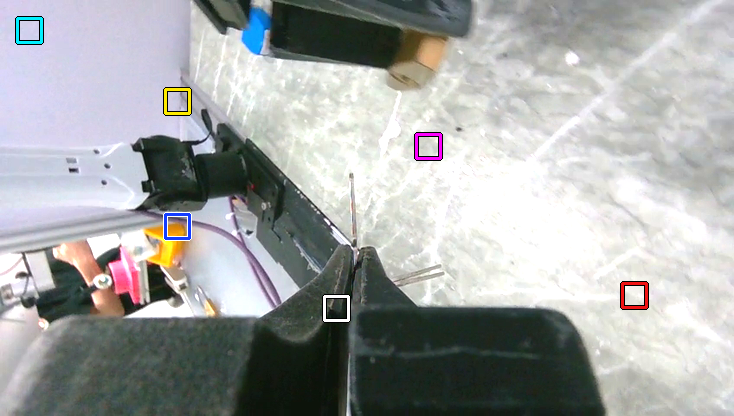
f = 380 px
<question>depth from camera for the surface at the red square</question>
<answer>Maybe 8.1 inches.</answer>
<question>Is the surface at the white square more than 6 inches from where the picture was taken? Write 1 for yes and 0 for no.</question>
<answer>0</answer>
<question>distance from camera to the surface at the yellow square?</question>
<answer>Approximately 28.1 inches.</answer>
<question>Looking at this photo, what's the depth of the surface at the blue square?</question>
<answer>Somewhere near 32.7 inches.</answer>
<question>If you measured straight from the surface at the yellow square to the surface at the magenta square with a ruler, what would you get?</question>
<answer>About 24.1 inches, straight-line.</answer>
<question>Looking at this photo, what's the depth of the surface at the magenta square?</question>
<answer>Around 11.6 inches.</answer>
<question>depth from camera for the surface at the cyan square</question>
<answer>21.0 inches.</answer>
